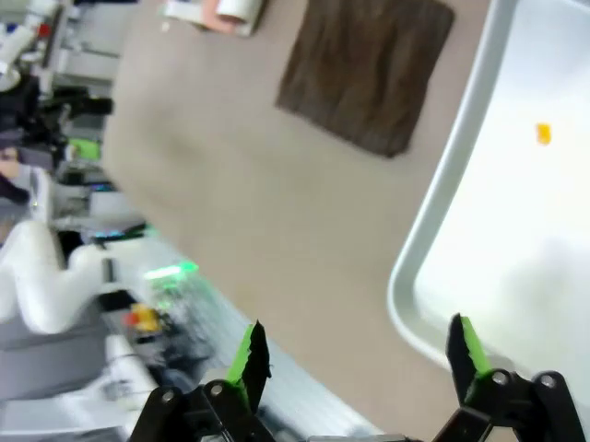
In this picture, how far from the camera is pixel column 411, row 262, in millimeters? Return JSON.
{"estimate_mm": 269}
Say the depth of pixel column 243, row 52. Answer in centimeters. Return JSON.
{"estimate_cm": 39.2}
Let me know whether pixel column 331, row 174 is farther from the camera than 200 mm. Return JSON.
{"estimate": true}
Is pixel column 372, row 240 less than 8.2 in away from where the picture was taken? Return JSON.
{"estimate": false}
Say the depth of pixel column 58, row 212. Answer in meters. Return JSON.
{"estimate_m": 1.856}
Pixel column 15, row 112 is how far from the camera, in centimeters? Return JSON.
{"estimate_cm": 25.4}
